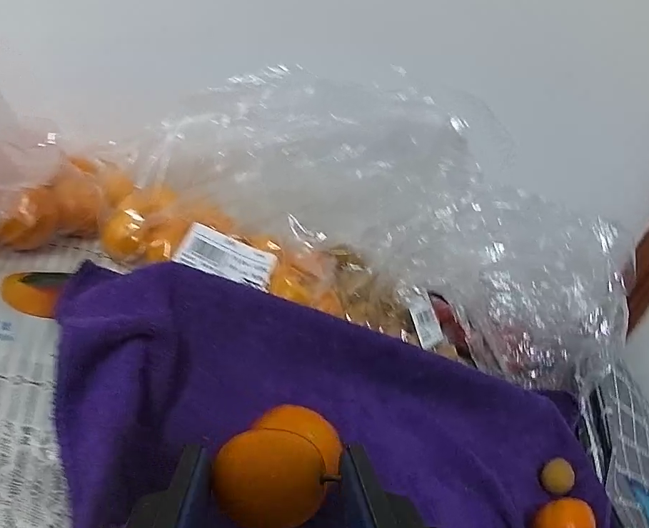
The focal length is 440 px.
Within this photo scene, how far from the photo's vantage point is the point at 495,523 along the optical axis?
21.2cm

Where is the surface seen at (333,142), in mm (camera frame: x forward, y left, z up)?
(331, -8, 94)

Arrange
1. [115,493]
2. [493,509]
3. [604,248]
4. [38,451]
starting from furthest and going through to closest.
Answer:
[604,248] → [493,509] → [38,451] → [115,493]

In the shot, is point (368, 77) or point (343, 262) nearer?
point (343, 262)

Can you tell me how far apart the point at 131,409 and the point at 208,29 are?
0.937ft

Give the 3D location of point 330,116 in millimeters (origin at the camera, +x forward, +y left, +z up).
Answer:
(317, -7, 111)

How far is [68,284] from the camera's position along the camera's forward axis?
205mm

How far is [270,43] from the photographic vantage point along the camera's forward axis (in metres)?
0.318

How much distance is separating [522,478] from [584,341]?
0.159 metres

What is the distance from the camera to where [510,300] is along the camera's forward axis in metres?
0.381

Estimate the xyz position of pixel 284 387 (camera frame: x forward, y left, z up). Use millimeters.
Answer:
(223, 21, -65)

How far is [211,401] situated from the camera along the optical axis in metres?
0.190

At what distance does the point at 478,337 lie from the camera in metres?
0.343

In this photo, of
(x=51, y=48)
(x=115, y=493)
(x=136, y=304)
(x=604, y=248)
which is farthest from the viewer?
(x=604, y=248)

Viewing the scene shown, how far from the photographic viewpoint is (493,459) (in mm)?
270

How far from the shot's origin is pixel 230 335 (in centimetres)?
21.8

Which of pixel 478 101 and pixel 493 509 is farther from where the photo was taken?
pixel 478 101

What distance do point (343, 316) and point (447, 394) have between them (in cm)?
9.0

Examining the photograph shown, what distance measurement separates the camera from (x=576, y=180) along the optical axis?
49.4cm

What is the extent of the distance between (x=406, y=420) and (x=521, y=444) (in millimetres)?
120

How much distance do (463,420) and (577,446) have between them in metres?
0.115

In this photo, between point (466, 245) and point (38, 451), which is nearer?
point (38, 451)

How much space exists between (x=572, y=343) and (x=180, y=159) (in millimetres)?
367
